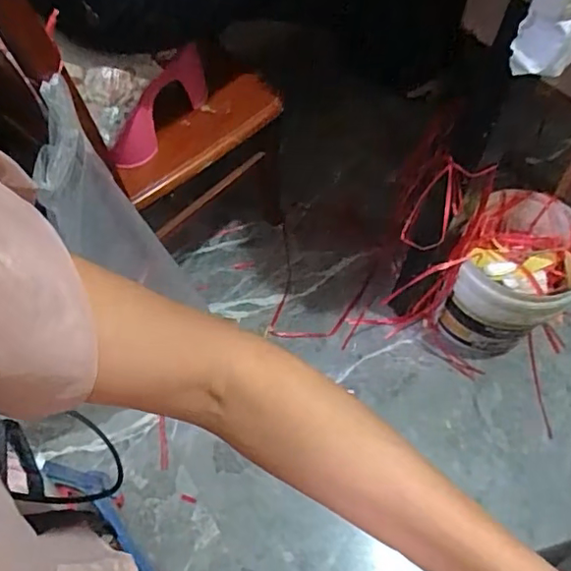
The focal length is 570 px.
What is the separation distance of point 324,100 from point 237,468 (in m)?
0.845

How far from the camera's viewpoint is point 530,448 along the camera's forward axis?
1180mm

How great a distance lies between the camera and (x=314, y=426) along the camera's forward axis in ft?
0.998

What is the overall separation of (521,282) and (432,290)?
0.160 m

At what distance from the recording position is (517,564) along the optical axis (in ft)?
0.907

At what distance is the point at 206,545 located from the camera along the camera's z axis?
3.496ft

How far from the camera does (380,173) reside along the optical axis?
4.800 ft

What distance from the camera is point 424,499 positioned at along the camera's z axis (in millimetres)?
289

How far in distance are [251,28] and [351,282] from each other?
1.886 ft

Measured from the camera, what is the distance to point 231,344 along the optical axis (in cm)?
30.6

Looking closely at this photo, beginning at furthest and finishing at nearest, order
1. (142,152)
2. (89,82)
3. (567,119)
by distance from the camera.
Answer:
(567,119) → (142,152) → (89,82)

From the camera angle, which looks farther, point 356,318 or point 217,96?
point 356,318

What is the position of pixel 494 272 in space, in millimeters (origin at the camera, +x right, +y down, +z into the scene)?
(396, -24, 1137)

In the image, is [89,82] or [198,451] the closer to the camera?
[89,82]

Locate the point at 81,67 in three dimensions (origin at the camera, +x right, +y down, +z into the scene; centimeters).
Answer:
(-30.0, -32.0, 82.2)

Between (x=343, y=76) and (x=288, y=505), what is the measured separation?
0.906 m

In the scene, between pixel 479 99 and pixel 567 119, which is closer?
pixel 479 99

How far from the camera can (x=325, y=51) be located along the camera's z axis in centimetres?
122.1

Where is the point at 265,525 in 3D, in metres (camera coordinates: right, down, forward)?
(-0.039, 0.452, 1.078)

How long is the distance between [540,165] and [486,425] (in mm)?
671

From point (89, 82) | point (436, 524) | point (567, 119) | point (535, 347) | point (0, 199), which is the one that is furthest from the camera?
point (567, 119)

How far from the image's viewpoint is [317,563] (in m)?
1.056

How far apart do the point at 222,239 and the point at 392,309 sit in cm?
42.4
